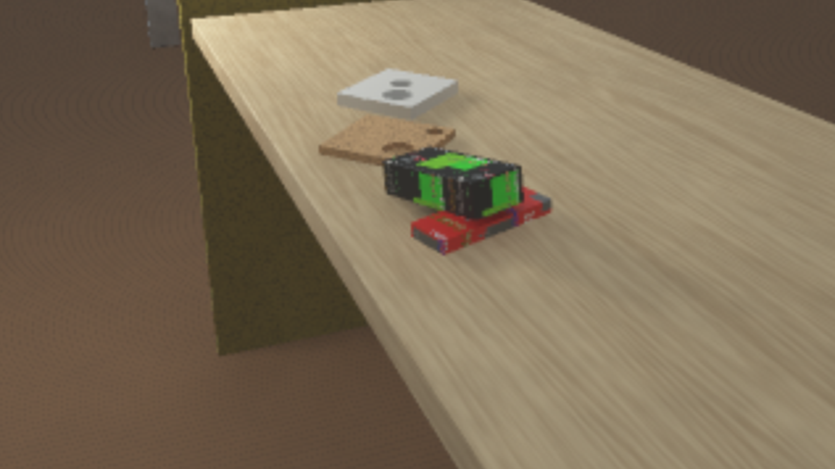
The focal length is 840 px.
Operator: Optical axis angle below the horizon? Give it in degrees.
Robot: 28°.
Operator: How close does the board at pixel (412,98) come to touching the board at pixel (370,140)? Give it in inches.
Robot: 0.9 in.
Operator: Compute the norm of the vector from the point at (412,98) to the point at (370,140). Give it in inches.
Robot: 4.3 in.
